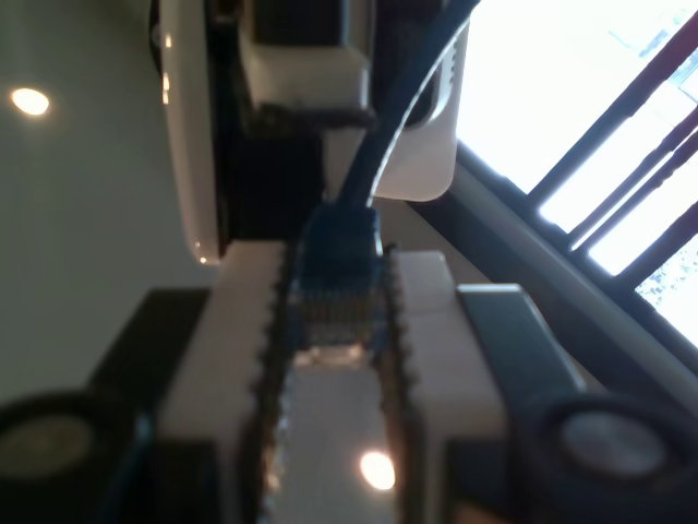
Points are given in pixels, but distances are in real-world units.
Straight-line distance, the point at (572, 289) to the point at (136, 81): 2.09 metres.
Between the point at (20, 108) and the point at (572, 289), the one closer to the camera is the point at (20, 108).
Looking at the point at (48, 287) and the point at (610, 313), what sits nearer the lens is the point at (48, 287).
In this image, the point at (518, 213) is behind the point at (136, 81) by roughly 0.68 metres.
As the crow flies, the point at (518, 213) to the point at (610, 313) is 0.63 metres.
